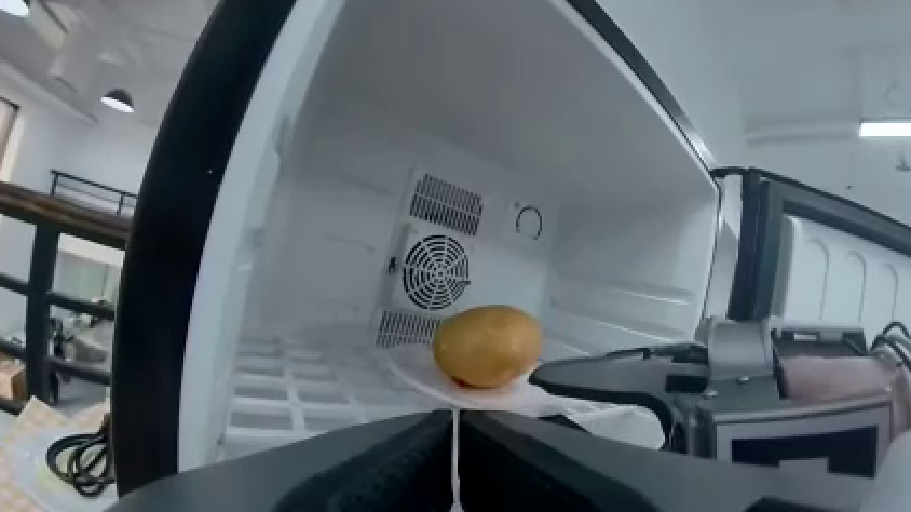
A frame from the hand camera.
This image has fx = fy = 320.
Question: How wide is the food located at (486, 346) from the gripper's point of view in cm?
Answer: 8.1

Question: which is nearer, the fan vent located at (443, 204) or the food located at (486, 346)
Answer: food

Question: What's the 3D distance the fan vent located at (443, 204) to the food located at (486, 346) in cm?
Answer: 18.0

